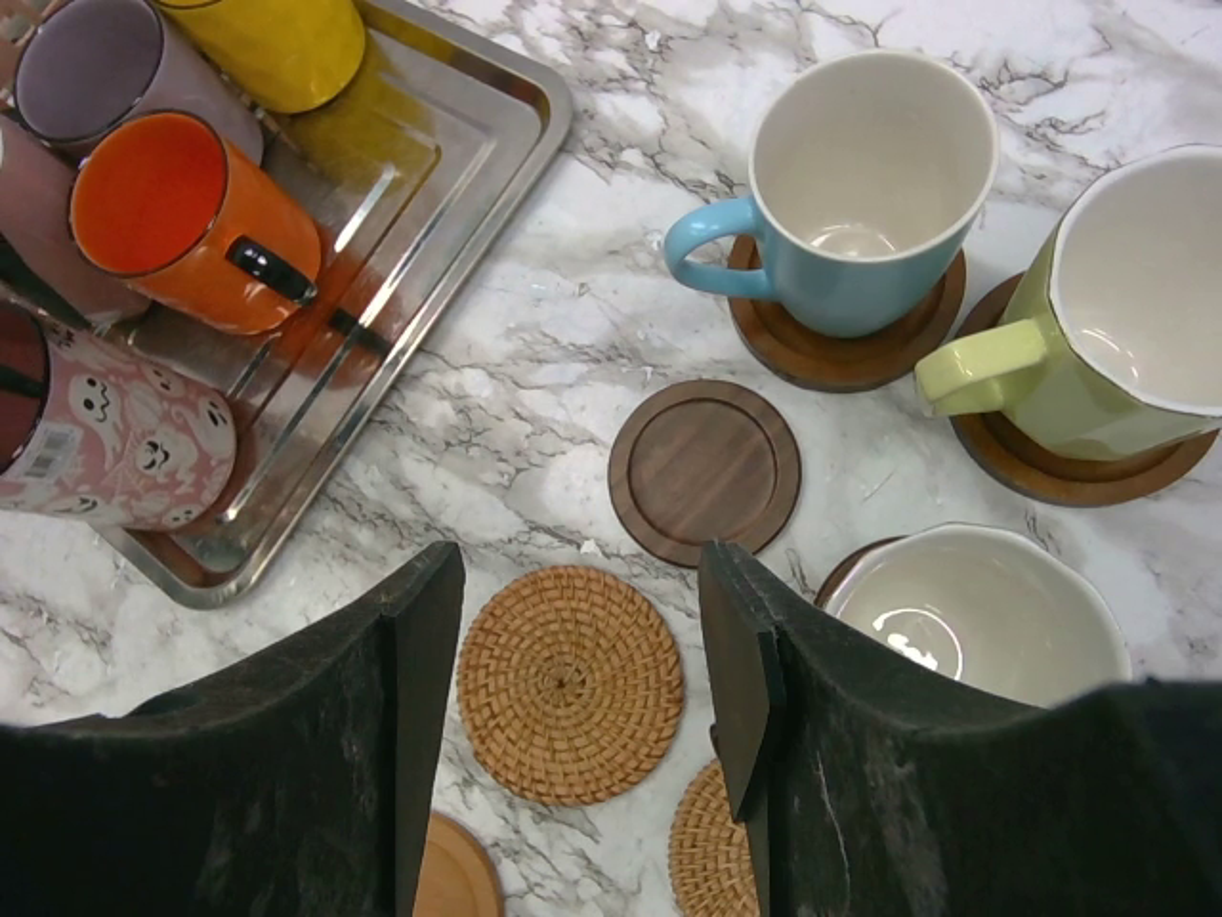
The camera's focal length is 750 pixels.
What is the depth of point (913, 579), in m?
0.242
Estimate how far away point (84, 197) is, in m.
0.362
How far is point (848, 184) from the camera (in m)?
0.323
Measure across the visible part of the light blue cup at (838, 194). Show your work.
True span ≈ 8.5 cm
Edge pixels: (759, 127), (939, 278)
Apparent span = √((939 − 759)² + (278 − 127)²) = 235 px
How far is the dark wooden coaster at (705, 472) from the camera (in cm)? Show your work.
True span ≈ 9.0 cm
Edge pixels: (609, 494), (796, 448)
Apparent span = √((796 − 609)² + (494 − 448)²) = 193 px
Distance = focal length × true span ÷ apparent span = 750 × 9.0 ÷ 193 = 35.0 cm
